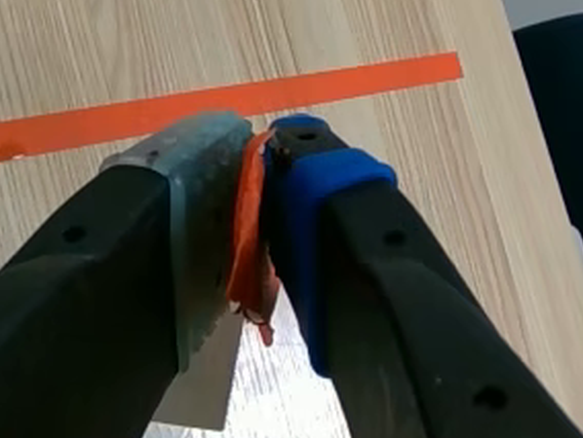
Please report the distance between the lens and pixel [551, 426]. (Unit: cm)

It's about 6.4 cm away.

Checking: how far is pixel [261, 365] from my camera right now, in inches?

18.2 in from the camera.

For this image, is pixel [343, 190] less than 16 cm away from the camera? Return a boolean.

True

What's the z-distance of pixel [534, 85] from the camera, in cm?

About 62.9 cm from the camera.

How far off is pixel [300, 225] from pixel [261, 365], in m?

Straight line: 0.366 m.

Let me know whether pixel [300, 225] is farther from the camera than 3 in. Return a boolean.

True

